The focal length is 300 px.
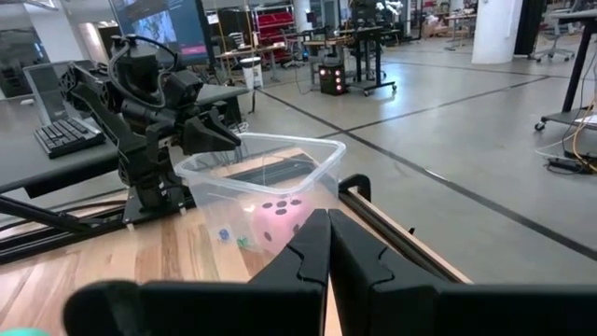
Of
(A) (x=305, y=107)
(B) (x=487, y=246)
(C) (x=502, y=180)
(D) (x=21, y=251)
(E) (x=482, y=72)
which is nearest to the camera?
(D) (x=21, y=251)

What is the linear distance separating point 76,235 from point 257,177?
38.1 cm

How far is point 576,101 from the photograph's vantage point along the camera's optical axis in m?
3.004

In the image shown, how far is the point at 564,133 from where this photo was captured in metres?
2.697

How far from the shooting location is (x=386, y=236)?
0.509m

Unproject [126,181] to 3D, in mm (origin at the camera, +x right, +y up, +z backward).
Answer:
(-352, -26, -613)

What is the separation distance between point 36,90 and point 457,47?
23.598 feet

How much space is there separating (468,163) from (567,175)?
2.065 feet

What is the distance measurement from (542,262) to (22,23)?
6.684 m

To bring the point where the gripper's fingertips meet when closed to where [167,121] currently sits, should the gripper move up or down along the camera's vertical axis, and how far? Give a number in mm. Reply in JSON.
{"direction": "up", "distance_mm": 91}

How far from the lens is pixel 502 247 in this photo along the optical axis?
161.1 cm

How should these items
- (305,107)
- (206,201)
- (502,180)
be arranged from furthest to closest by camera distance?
(305,107) → (502,180) → (206,201)

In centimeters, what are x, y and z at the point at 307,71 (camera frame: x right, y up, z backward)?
(17.5, 202.5, -628.7)

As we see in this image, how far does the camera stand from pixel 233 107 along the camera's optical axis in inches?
45.39

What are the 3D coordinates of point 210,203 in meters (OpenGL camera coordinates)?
(-0.150, -0.059, -0.513)

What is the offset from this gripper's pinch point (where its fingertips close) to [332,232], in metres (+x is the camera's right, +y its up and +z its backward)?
(-0.001, 0.000, 0.024)

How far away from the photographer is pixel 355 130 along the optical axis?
11.227 feet

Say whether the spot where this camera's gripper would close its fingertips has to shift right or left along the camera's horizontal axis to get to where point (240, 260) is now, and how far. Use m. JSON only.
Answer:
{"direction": "left", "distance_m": 0.109}

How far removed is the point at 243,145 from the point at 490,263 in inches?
59.11

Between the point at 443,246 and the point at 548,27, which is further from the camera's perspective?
the point at 548,27

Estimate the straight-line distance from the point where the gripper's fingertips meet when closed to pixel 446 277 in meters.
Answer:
0.374

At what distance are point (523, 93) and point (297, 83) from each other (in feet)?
11.894

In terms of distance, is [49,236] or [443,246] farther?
[443,246]

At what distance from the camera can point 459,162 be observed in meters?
2.482

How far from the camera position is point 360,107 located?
413.6cm

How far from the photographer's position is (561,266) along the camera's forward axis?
146.0 centimetres

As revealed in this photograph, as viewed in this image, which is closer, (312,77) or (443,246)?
(443,246)
